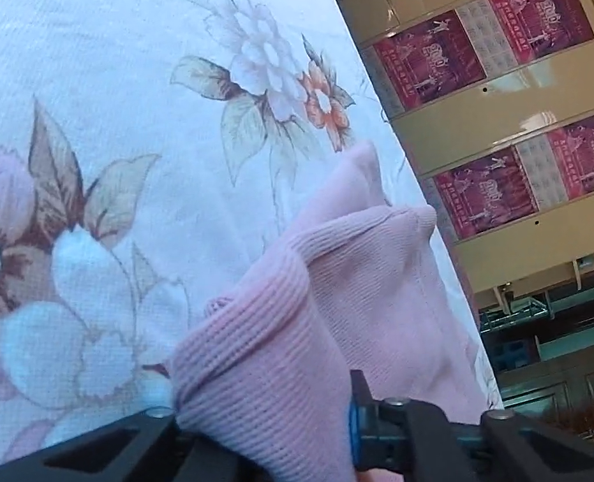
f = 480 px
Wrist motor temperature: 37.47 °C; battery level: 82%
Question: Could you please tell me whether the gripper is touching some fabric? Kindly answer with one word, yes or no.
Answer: Yes

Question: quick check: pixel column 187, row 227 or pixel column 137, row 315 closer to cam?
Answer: Pixel column 137, row 315

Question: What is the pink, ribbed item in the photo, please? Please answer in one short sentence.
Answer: It is a piece of soft, ribbed cloth, possibly a garment or a towel.

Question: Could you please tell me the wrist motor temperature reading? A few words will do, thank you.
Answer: It is 37.47 °C.

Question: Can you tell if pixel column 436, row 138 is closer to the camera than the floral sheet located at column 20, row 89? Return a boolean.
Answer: False

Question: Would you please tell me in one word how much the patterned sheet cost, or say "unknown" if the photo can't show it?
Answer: Unknown

